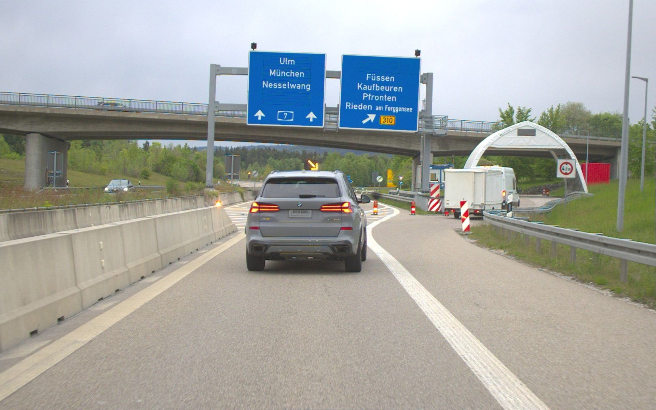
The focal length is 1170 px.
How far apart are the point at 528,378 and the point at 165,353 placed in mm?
3321

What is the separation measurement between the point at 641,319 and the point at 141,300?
6294mm

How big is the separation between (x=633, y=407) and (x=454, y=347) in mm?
3097

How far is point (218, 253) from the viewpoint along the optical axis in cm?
2557

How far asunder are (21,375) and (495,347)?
4.43 metres

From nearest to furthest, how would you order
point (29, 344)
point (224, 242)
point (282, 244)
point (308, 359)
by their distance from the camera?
point (308, 359)
point (29, 344)
point (282, 244)
point (224, 242)

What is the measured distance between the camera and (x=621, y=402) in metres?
8.37

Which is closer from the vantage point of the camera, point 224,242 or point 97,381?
point 97,381

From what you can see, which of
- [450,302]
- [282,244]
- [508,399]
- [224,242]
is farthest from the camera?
[224,242]

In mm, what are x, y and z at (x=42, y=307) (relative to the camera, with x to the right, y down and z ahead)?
(-2808, 1052, 11594)

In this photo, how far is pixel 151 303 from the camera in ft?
49.0

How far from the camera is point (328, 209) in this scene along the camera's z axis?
62.1ft

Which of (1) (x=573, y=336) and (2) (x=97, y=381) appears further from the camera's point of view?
(1) (x=573, y=336)

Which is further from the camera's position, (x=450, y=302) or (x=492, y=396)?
(x=450, y=302)

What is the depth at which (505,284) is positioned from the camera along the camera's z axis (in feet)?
60.8

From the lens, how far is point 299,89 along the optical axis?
260 feet

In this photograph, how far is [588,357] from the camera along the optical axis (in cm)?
1058

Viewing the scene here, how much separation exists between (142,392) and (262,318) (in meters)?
4.86

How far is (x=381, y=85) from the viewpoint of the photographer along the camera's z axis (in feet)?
260

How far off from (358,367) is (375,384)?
33.4 inches

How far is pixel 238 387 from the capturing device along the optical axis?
28.6ft

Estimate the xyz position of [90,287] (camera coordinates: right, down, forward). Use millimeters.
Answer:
(-2799, 1024, 13934)

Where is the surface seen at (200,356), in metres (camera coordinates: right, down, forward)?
(-1.11, 1.37, 10.33)
